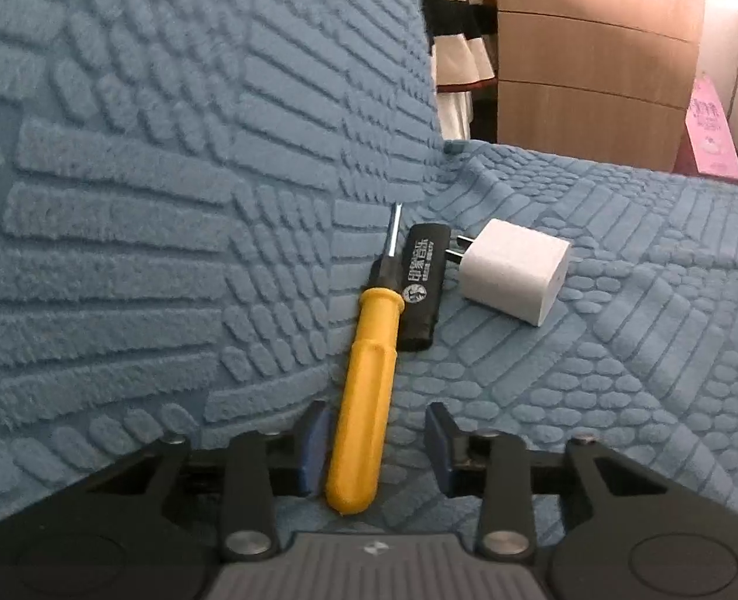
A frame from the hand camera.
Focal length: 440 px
Which is closer to where the photo was taken from, the point at (257, 0) or the point at (230, 477)? the point at (230, 477)
What distance is there between the point at (502, 108) and the point at (655, 451) in centimetres? 83.1 centimeters
Work out how far the point at (403, 411) is from the point at (257, 0). In centimetres, please. 16.5 centimeters
Distance between the point at (98, 349) and the point at (230, 477) please
In centimetres, please. 3.8 centimeters
Give me the depth of the point at (655, 451). In centimetres, please. 14.3 centimeters
How far off is the point at (246, 39) from whoever took this picture in centimetres? 11.6 centimeters
Is the point at (98, 349) further away from the camera than the point at (403, 411)? Return a boolean. false
